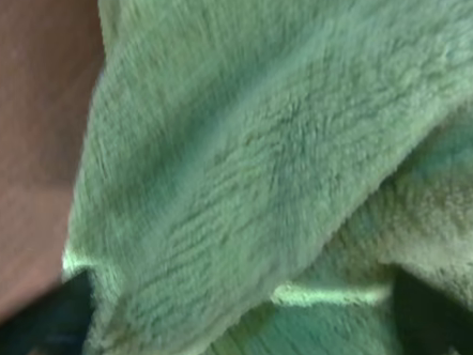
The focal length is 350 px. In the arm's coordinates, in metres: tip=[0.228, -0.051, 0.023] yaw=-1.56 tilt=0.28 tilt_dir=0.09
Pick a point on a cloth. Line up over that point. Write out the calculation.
Cloth: pixel (334, 134)
Where the gripper would land: (236, 291)
Gap right in the picture ≈ 0.025 m
Gap up in the picture ≈ 0.044 m
Picture right, in the arm's axes = (cos(yaw), sin(yaw)) = (cos(-1.56), sin(-1.56)) = (0.011, -1.000)
Picture up, in the arm's axes = (-sin(yaw), cos(yaw)) = (1.000, 0.011)
Move = gap right × picture right + gap up × picture up = 0.025 × (0.011, -1.000) + 0.044 × (1.000, 0.011) = (0.044, -0.025) m
New position = tip + move = (0.228, -0.051) + (0.044, -0.025) = (0.272, -0.076) m
Length of the move = √(0.044² + (-0.025)²) = 0.051 m
Lined up before moving (within 0.02 m)? 0.051 ≥ 0.02, so no
